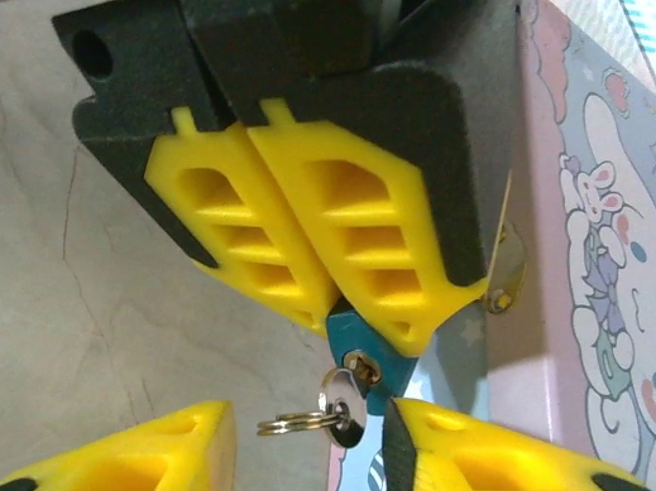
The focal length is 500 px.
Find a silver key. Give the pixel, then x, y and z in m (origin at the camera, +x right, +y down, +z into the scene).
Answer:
(345, 404), at (0.003, 0.028, 0.088)

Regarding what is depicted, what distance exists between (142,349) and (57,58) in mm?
82

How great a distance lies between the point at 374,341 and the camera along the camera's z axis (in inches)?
3.45

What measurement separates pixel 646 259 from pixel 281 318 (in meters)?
0.103

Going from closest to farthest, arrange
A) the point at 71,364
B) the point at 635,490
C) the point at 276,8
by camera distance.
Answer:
the point at 276,8
the point at 635,490
the point at 71,364

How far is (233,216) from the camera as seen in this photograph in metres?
0.070

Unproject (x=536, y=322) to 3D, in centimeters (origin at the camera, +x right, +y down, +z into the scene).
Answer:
(4.3, 1.6, 10.4)

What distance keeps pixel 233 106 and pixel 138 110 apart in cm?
1.5

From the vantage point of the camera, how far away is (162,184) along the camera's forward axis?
0.069 metres

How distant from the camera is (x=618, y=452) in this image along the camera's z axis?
10.5 cm

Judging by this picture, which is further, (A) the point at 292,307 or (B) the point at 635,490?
(A) the point at 292,307

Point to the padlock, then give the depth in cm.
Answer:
(363,357), 8.8 cm

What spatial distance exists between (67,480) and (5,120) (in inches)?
3.75

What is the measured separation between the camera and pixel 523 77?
124mm

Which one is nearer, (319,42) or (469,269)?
(319,42)

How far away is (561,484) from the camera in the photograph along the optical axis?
6.4cm

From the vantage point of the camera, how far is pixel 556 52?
0.138 metres

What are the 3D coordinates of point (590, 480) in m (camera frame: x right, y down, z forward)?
(0.033, 0.030, 0.064)

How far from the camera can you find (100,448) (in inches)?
2.79
